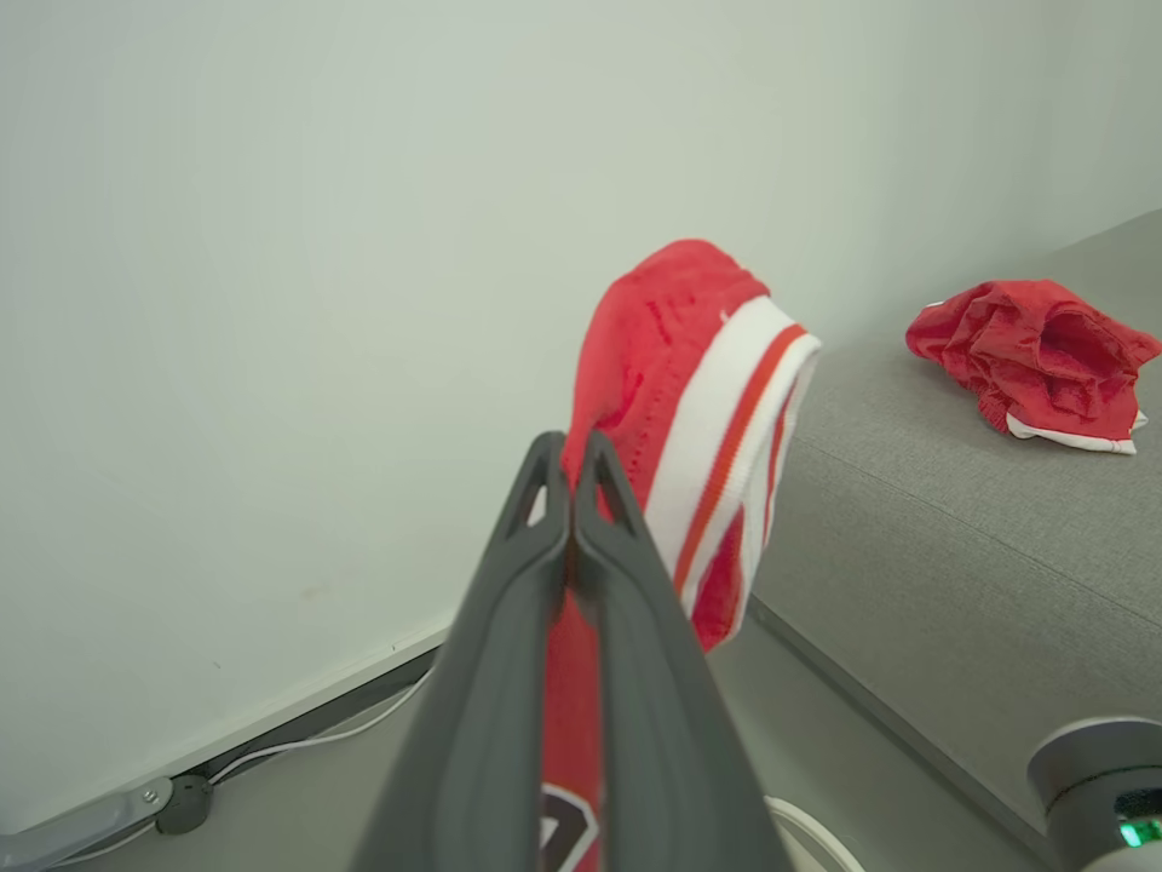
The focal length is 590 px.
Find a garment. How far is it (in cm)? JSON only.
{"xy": [1047, 359], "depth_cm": 42.7}
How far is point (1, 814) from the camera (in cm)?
53.5
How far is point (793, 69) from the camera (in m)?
0.65
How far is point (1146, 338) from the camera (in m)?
0.40
